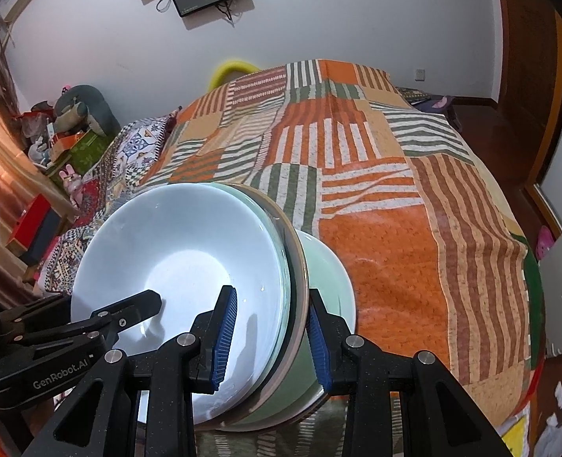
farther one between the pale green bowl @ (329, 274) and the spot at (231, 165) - the spot at (231, 165)
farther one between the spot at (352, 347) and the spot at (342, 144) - the spot at (342, 144)
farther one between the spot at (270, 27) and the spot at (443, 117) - the spot at (270, 27)
